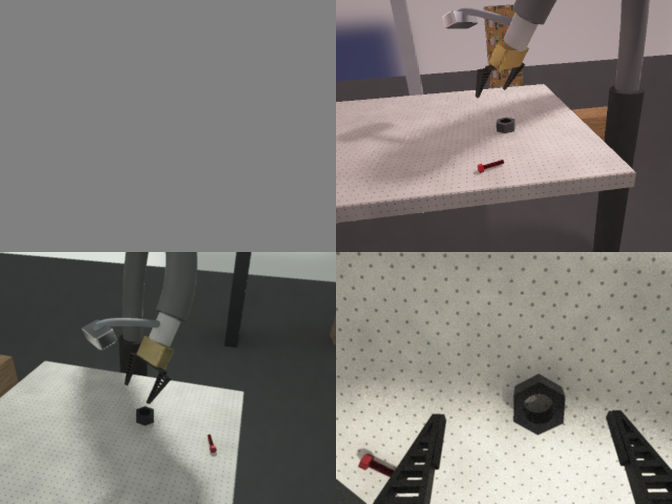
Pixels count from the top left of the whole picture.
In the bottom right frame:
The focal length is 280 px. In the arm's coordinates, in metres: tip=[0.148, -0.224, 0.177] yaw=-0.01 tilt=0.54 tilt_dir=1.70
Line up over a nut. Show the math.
Nut: pixel (541, 418)
Going straight down, the gripper lands at: (526, 370)
Offset right in the image ≈ 0.012 m
Offset up in the image ≈ -0.037 m
Image right, in the arm's axes = (cos(yaw), sin(yaw)) = (cos(-0.01), sin(-0.01)) = (1.000, -0.010)
Image up, in the arm's axes = (-sin(yaw), cos(yaw)) = (0.010, 1.000)
Move = offset right * image right + offset up * image up = 0.012 * (1.000, -0.010) + (-0.037) * (0.010, 1.000) = (0.012, -0.037) m
Target = tip + move = (0.148, -0.224) + (0.012, -0.037) = (0.160, -0.261) m
Length of the move = sqrt(0.012^2 + (-0.037)^2) = 0.039 m
Lined up to begin with (within 0.02 m)? 0.039 >= 0.02, so no
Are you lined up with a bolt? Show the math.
Bolt: pixel (375, 465)
Going straight down, the gripper lands at: (526, 370)
Offset right in the image ≈ -0.138 m
Offset up in the image ≈ -0.088 m
Image right, in the arm's axes = (cos(yaw), sin(yaw)) = (cos(-0.01), sin(-0.01)) = (1.000, -0.010)
Image up, in the arm's axes = (-sin(yaw), cos(yaw)) = (0.010, 1.000)
Move = offset right * image right + offset up * image up = -0.138 * (1.000, -0.010) + (-0.088) * (0.010, 1.000) = (-0.139, -0.087) m
Target = tip + move = (0.148, -0.224) + (-0.139, -0.087) = (0.009, -0.311) m
Length of the move = sqrt((-0.139)^2 + (-0.087)^2) = 0.164 m
Lined up (within 0.02 m)? 0.164 >= 0.02, so no
